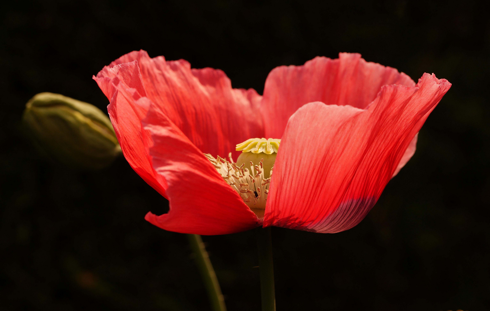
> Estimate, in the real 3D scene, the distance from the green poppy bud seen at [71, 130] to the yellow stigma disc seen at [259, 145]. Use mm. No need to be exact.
61
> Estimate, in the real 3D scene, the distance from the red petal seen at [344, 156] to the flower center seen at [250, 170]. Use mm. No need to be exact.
55
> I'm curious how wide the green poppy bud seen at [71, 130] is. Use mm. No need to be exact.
21
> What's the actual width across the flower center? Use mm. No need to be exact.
22
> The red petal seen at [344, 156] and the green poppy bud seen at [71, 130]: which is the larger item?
red petal
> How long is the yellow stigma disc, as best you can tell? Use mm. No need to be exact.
13
